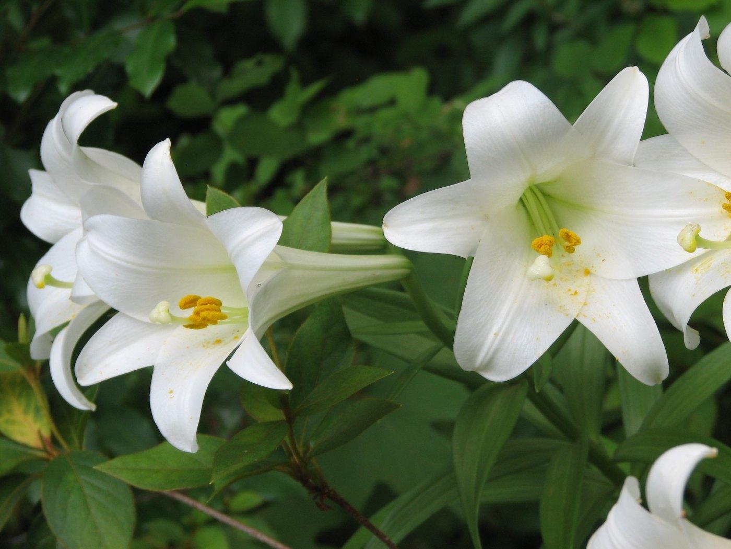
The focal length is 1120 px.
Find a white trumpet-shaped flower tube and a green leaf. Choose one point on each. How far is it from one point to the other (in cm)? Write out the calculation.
White trumpet-shaped flower tube: pixel (201, 294), depth ≈ 55.9 cm
Green leaf: pixel (165, 466), depth ≈ 51.4 cm
Difference in the image plane ≈ 7.9 cm
Depth difference = 55.9 - 51.4 = 4.5 cm
Distance = √(difference in the image plane² + depth difference²) = √(7.9² + 4.5²) = 9.1 cm
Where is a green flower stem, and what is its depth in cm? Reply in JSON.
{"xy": [575, 435], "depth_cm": 58.9}
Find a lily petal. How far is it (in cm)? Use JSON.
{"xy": [513, 303], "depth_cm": 52.7}
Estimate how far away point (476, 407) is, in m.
0.545
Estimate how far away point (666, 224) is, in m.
0.528
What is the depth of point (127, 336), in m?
0.543
